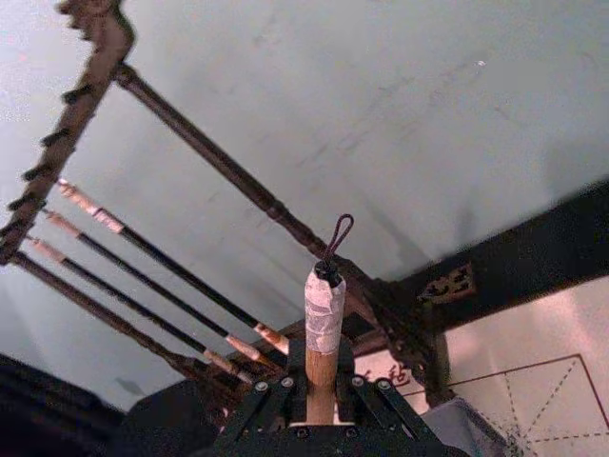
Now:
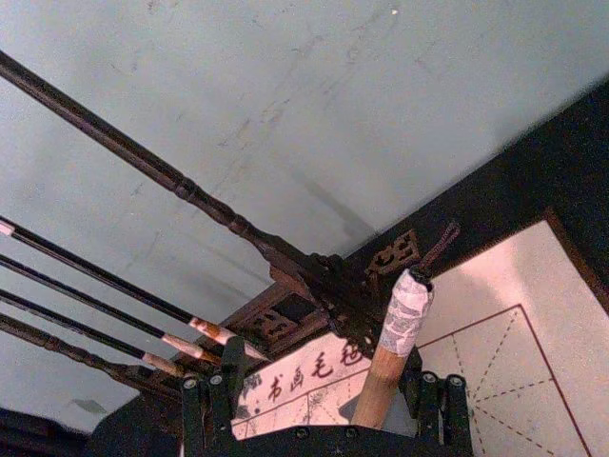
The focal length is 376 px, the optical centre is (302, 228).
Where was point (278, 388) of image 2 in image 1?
hidden
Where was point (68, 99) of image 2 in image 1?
[192, 125]
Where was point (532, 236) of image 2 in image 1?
[597, 289]
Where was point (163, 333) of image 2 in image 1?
[227, 333]
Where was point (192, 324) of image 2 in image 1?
[257, 329]
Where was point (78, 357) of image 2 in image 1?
[145, 343]
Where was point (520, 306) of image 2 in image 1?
[579, 356]
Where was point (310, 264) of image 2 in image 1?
[374, 287]
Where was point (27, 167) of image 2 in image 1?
[121, 167]
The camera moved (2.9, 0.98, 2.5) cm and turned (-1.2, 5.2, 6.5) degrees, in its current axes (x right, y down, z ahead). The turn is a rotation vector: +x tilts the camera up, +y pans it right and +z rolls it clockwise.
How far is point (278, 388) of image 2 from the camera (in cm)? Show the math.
Match in image 1: hidden, so can't triangulate
Depth ≈ 39.2 cm
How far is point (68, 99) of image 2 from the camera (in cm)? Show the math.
Match in image 1: (192, 125)
Lens distortion: small
With the camera's turn undone = (192, 125) rotated by (1.2, -5.2, -6.5) degrees = (141, 129)
Disparity in x = 141 - 68 = 73 px
Pixels from centre = 141 - 302 = -161 px
Depth = (focal length * move right - pixels from centre * move ahead) / disparity = (376 * 2.9 - (-161) * 2.5) / 73 = (1090.4 - (-402.5)) / 73 = 1492.9 / 73 = 20.5 cm
